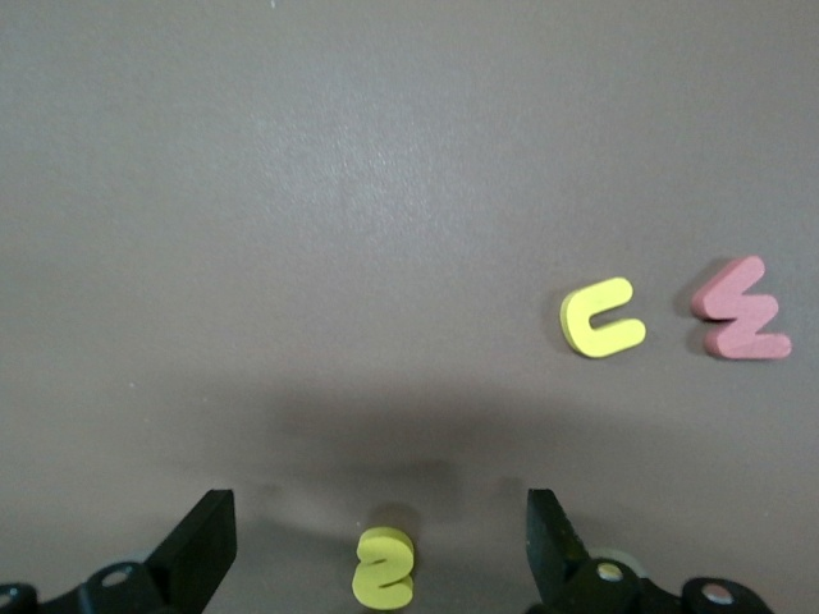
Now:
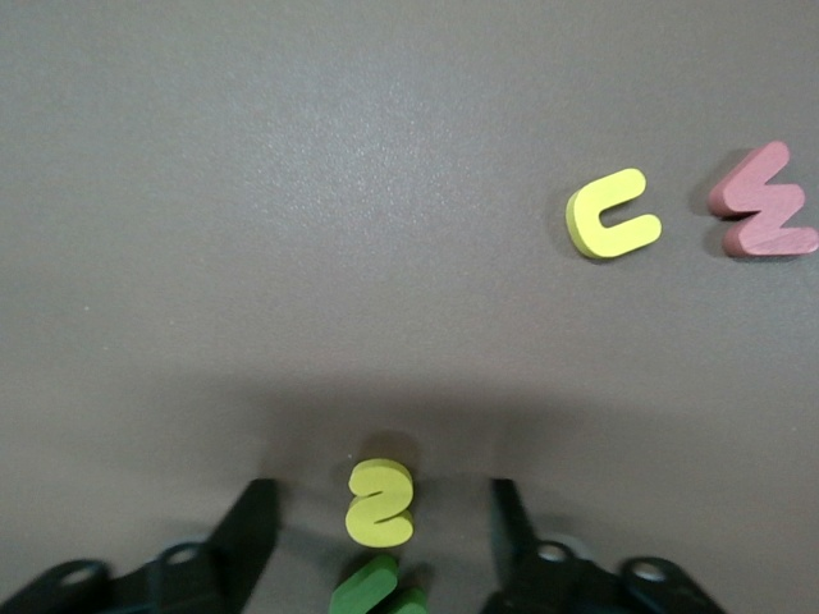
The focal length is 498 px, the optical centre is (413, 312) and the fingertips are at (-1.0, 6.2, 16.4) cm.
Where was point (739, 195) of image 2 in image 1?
[718, 303]
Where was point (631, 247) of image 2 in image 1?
[618, 348]
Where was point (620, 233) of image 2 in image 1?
[607, 336]
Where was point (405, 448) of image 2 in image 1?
[407, 517]
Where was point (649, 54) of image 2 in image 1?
[639, 171]
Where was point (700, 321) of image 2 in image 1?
[681, 413]
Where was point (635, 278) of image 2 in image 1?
[622, 372]
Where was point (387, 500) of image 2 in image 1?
[390, 567]
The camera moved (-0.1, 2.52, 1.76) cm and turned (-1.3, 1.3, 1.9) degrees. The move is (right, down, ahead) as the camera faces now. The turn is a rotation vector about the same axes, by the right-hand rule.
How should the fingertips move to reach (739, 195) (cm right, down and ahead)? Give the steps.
Match in image 1: (718, 303)
Lens distortion: small
Corrected for the turn = (718, 303) rotated by (1.3, -1.3, -1.9) degrees = (702, 282)
Disparity in y = 282 − 195 = 87 px
Pixels from centre = 282 − 312 = -30 px
Depth = (focal length × move down − pixels from centre × move ahead) / disparity = (498 × 2.52 − (-30) × 1.76) / 87 = (1254.96 − (-52.8)) / 87 = 1307.76 / 87 = 15.0 cm
Right of the camera ≈ 10.0 cm
Down from the camera ≈ -3.6 cm
From the fingertips = (right, down, depth) − fingertips = (10.0, -3.6, 15.0) − (-1.0, 6.2, 16.4) = (11.0, -9.8, -1.4) cm
Would the fingertips close on that exact spot? no
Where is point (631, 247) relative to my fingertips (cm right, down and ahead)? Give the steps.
Match in image 1: (618, 348)
Lens distortion: small
Corrected for the turn = (618, 348) rotated by (1.3, -1.3, -1.9) degrees = (606, 330)
Disparity in y = 330 − 247 = 83 px
Pixels from centre = 330 − 312 = 18 px
Depth = (focal length × move down − pixels from centre × move ahead) / disparity = (498 × 2.52 − 18 × 1.76) / 83 = (1254.96 − 31.68) / 83 = 1223.28 / 83 = 14.7 cm
Right of the camera = (x − centre x) × depth / focal length = (631 − 413) × 14.7 / 498 = 6.4 cm
Down from the camera = (y − centre y) × depth / focal length = (247 − 312) × 14.7 / 498 = -1.9 cm
From the fingertips = (right, down, depth) − fingertips = (6.4, -1.9, 14.7) − (-1.0, 6.2, 16.4) = (7.4, -8.1, -1.7) cm
Would the fingertips close on that exact spot? no
